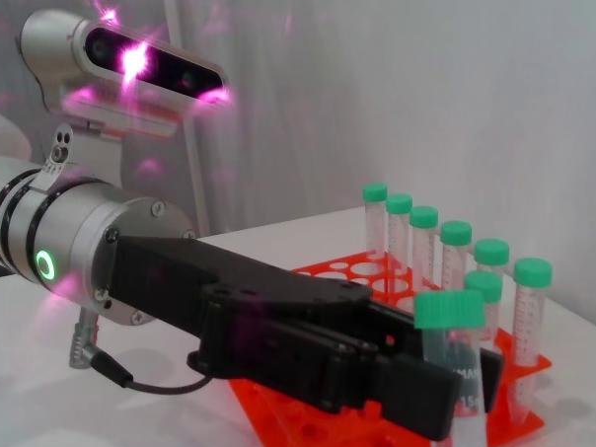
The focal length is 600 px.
Q1. Guess how far the spot at pixel [490, 272] is from the lens. Tell me briefly.
A1. Looks like 0.340 m.

Q2. Do you think the spot at pixel [419, 112] or the spot at pixel [90, 380] is closer to the camera? Tell me briefly.
A2. The nearer one is the spot at pixel [90, 380].

Q3. At what distance from the camera does the spot at pixel [536, 85] appear? Tell me briefly.
A3. The depth is 0.508 m.

Q4. Is the spot at pixel [480, 189] nearer than 1.2 m to the camera or not? Return a boolean.
A4. true

Q5. Is distance camera to the spot at pixel [454, 168] smaller than 0.9 m? Return a boolean.
A5. true

Q6. Can you estimate how far the spot at pixel [536, 85] is from the spot at pixel [262, 214]? Tell me briefly.
A6. 0.742 m

Q7. Is the spot at pixel [262, 214] more distant from the camera than 3 m? Return a boolean.
A7. false

Q8. Compute the norm of the vector from the spot at pixel [490, 272] to the spot at pixel [480, 189]. Tell me briefly.
A8. 0.277 m or so.

